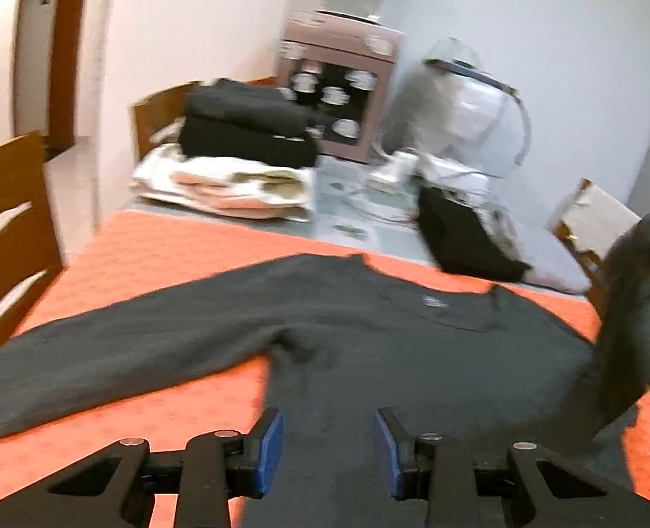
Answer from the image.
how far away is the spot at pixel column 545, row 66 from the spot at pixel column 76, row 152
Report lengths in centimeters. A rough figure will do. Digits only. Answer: 330
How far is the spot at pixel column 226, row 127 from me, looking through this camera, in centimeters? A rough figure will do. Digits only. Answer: 66
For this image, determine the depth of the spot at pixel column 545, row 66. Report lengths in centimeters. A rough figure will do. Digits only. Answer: 113
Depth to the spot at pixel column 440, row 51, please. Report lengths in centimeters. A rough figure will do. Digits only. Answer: 104
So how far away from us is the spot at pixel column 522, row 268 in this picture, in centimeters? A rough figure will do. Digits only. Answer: 66
